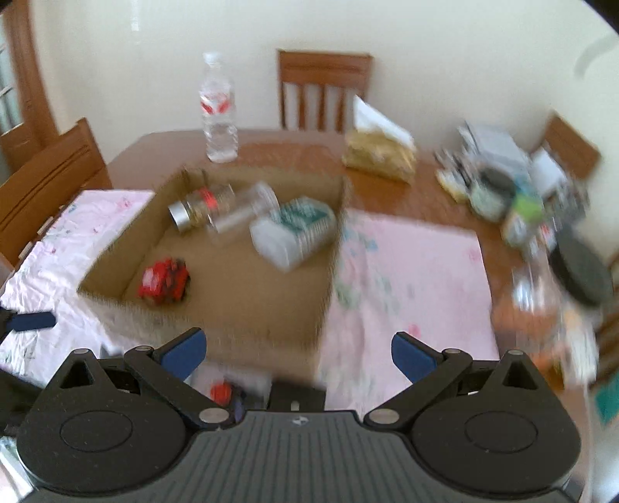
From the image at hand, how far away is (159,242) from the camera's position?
0.363 metres

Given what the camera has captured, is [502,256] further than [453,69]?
No

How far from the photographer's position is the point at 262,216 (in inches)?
14.13

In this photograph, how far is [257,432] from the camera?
51mm

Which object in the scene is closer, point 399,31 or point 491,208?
point 491,208

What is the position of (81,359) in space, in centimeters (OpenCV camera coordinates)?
(-6.9, 3.0, 6.9)

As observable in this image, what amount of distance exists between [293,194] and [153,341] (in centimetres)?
26.0

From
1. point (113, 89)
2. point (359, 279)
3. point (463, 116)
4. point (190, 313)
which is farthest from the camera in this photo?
point (113, 89)

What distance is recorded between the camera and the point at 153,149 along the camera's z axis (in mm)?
600

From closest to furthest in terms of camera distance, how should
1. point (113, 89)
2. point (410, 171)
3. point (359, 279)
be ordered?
point (359, 279) → point (410, 171) → point (113, 89)

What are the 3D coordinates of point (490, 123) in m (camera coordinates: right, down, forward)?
(0.887, -0.661, 1.000)

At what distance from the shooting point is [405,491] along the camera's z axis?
0.034 metres

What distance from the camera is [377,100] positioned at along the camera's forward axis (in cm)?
107.5

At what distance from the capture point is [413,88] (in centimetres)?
99.5

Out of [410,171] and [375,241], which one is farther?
[410,171]

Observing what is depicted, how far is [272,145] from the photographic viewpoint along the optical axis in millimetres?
575

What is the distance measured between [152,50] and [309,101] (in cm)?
84.9

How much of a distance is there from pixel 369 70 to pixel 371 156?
0.762 meters

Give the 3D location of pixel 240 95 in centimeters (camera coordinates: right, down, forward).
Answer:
(-27.6, -79.0, 115.2)

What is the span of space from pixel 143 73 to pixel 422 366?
1648mm

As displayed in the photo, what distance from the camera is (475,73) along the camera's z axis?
85.3cm

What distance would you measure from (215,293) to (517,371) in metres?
0.290

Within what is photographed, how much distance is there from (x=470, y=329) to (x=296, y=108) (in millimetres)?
1144
